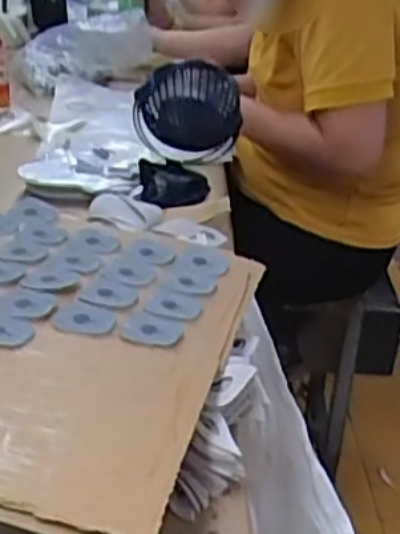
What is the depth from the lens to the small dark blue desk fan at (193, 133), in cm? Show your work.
Edge pixels: (187, 60), (187, 206)
Actual size parallel to the image plane ≈ 17.5 cm
Size in the image = 206 − 60 = 146 px
Focal length ≈ 800 px
Distance from the camera = focal length × actual size ÷ size in the image = 800 × 17.5 ÷ 146 = 95.9 cm
